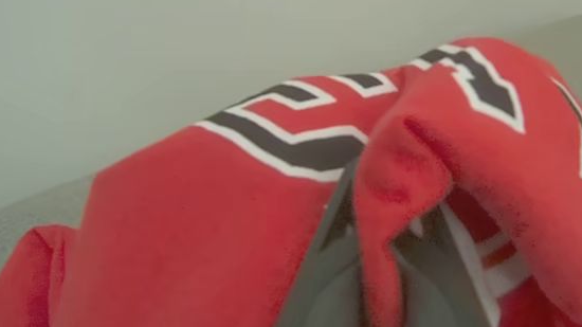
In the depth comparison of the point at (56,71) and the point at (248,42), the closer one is the point at (56,71).
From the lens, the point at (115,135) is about 47.3 centimeters away.
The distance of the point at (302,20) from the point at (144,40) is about 14.6 centimeters.
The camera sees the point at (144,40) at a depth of 45.0 centimeters.
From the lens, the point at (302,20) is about 51.1 centimeters away.
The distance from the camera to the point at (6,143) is 43.3 centimeters.
